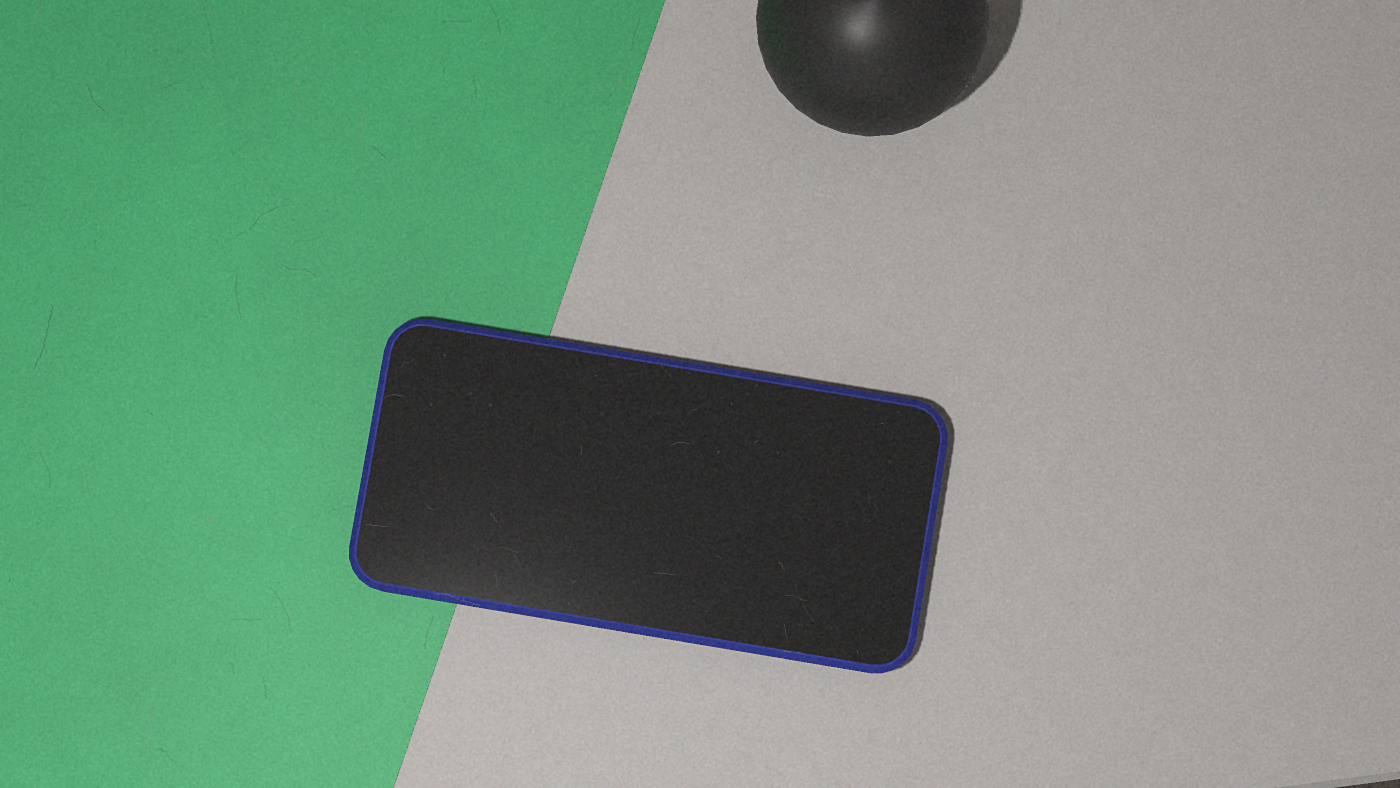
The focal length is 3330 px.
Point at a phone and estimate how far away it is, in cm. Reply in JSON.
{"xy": [649, 496], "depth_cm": 81.8}
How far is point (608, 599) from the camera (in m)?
0.815
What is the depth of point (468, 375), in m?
0.821
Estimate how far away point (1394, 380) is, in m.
0.829
